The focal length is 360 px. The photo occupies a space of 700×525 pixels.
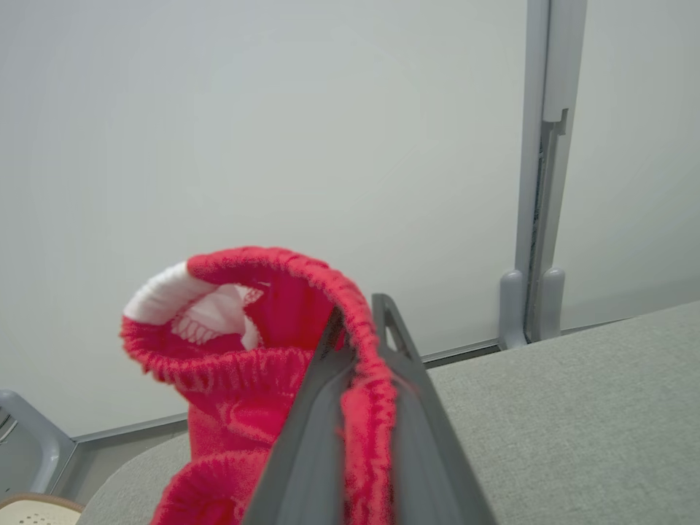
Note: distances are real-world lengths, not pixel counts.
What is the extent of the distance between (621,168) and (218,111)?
1.935ft

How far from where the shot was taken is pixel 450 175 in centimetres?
52.6

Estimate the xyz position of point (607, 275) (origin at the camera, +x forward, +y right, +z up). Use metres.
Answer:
(0.634, 0.482, -0.024)

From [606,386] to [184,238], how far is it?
21.88 inches

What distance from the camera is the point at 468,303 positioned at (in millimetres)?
665

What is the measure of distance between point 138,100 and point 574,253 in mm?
696

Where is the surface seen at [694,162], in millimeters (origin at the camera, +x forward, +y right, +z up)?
(521, 546, 161)

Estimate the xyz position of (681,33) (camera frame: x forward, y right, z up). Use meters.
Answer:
(0.428, 0.432, 0.301)

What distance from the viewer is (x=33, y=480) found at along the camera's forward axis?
0.737 meters

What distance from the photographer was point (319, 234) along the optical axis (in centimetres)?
56.3

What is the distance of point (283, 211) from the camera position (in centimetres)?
54.1

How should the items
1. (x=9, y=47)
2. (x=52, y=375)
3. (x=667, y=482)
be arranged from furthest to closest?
(x=52, y=375), (x=9, y=47), (x=667, y=482)

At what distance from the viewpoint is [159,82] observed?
0.444 meters

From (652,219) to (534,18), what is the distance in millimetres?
397

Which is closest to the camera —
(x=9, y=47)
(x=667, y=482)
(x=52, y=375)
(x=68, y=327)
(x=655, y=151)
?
(x=667, y=482)

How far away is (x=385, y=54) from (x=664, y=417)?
462mm

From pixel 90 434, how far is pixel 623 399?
0.990m

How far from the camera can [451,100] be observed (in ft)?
1.549

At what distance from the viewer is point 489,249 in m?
0.602

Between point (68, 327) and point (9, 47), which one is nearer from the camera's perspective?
point (9, 47)

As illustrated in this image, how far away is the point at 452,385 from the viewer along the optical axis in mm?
322

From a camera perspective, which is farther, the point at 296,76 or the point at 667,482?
the point at 296,76

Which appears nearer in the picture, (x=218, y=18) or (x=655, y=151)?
(x=218, y=18)
